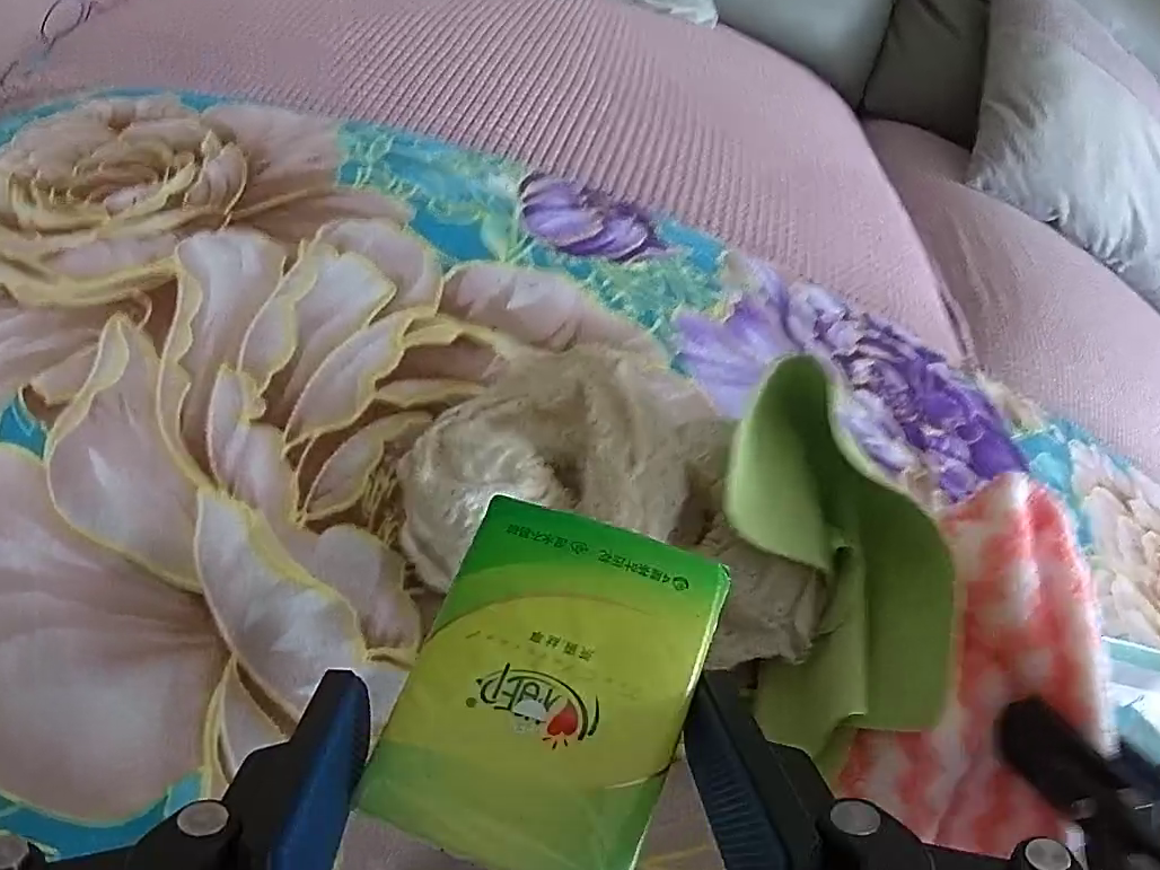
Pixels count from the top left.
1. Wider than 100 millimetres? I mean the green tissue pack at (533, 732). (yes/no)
no
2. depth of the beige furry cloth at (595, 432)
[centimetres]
That's 18.2 centimetres.
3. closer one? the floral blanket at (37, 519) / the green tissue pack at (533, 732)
It looks like the green tissue pack is nearer.
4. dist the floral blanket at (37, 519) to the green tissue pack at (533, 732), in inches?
They're about 6.0 inches apart.
